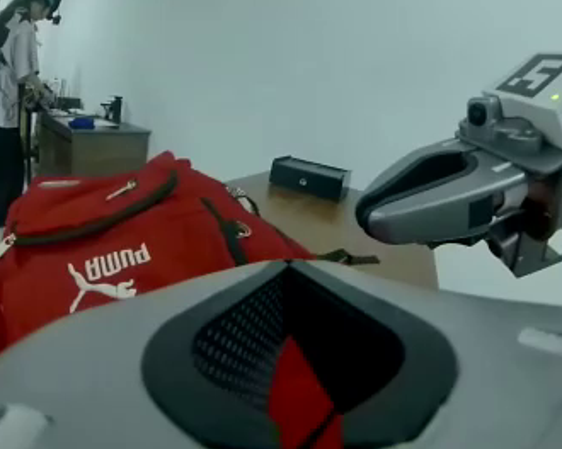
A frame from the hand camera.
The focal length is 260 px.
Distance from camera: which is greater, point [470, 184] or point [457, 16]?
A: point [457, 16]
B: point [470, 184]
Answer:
A
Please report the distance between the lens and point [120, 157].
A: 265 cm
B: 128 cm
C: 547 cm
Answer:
B
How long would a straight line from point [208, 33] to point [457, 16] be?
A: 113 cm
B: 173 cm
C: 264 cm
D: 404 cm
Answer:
A
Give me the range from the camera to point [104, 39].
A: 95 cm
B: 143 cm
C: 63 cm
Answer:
B
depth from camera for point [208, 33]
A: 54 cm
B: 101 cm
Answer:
B
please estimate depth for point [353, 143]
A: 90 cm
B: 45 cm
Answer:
A
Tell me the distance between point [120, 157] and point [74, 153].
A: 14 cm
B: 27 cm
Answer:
B
